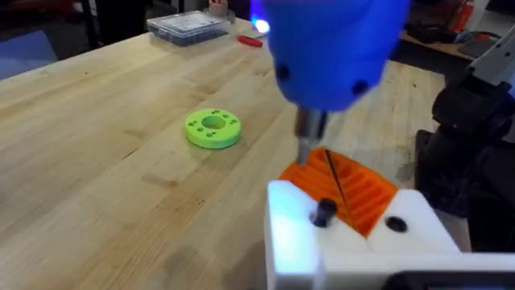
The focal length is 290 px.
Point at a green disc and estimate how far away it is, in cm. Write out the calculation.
Location: (212, 125)
Endpoints: (185, 128), (241, 128)
Size in the image = 241 − 185 = 56 px
True size ≈ 8.5 cm
Depth = focal length × true size / size in the image = 290 × 8.5 / 56 = 44.0 cm
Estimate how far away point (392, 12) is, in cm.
7.8
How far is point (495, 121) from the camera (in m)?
0.367
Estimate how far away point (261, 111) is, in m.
0.551
